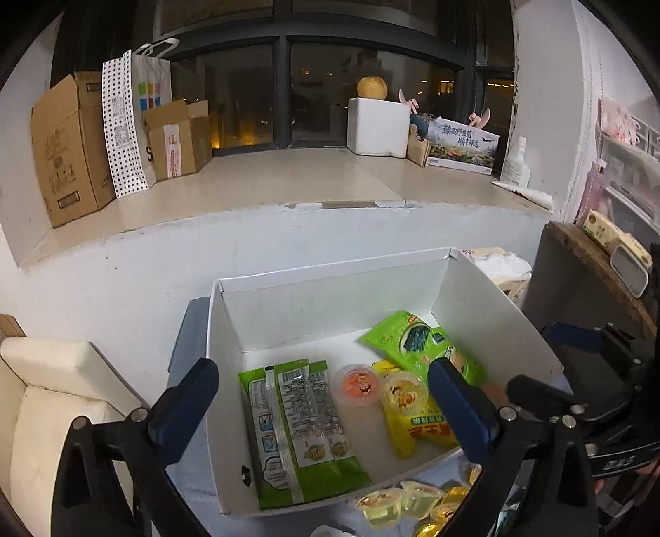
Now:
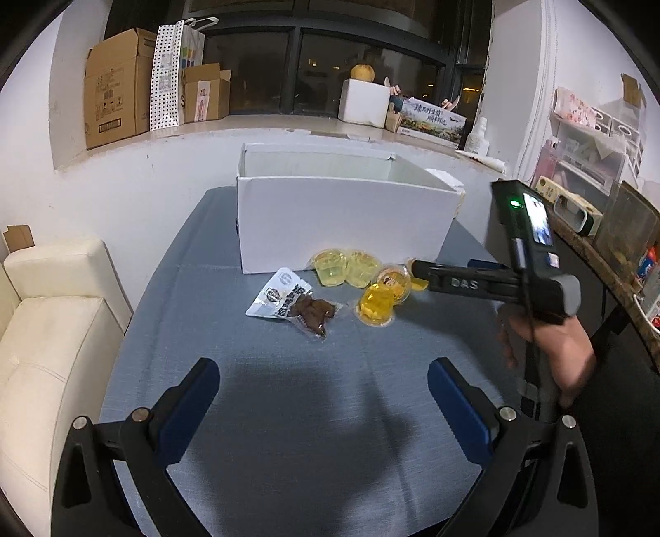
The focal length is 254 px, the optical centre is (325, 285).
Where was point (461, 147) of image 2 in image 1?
[496, 172]
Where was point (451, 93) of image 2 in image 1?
[475, 101]
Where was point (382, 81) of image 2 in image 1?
[396, 97]
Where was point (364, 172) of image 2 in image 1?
[410, 283]
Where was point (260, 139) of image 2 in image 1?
[247, 224]
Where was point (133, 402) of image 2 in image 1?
out of view
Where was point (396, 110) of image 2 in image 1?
[421, 135]
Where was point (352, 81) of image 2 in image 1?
[361, 101]
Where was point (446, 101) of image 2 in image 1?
[474, 116]
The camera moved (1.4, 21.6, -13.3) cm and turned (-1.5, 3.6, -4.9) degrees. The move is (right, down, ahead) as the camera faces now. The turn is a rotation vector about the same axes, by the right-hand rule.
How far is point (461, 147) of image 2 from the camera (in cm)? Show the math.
In image 1: (496, 172)
Lens distortion: too large to triangulate
Estimated depth ≈ 84.5 cm
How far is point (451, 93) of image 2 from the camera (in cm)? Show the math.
In image 1: (475, 101)
Lens distortion: too large to triangulate
Estimated depth ≈ 83.5 cm
